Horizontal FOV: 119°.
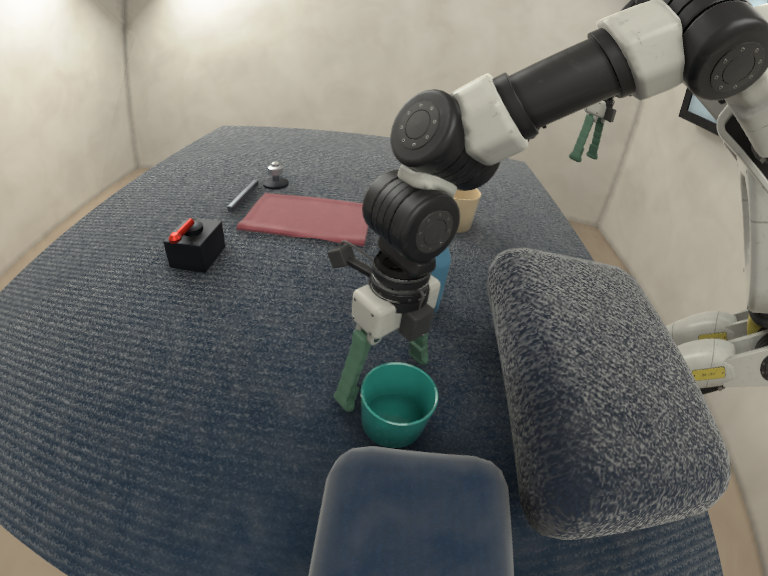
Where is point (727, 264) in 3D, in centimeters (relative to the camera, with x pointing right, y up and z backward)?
(184.9, 12.7, -136.9)

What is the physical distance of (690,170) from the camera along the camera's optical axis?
1.678 metres

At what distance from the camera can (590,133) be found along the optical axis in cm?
241.0

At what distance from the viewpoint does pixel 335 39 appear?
2.200 m

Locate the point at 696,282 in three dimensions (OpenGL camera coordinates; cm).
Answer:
(183.6, 3.2, -161.8)

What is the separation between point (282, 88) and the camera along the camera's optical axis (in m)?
2.447

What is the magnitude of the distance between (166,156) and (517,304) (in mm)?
3435

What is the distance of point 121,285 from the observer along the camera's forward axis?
24.01 inches

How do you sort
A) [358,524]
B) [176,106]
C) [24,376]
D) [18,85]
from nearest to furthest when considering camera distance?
1. [358,524]
2. [24,376]
3. [18,85]
4. [176,106]

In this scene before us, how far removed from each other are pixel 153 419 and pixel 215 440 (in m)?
0.100

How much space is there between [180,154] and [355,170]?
70.1 cm

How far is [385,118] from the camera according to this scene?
8.379ft

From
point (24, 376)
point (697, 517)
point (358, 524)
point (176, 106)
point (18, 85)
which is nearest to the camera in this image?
point (358, 524)

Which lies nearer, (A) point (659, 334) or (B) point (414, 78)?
(A) point (659, 334)

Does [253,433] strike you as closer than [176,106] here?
Yes

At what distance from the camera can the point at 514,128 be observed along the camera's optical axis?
0.265m

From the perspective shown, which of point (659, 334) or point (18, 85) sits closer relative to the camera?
point (659, 334)

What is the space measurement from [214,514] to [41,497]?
26.0 cm

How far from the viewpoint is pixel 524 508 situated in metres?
0.303

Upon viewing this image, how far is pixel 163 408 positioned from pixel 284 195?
0.664 metres

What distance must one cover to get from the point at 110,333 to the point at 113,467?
260mm

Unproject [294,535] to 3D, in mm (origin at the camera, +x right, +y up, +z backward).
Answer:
(-99, -274, -336)

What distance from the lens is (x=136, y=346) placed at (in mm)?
505
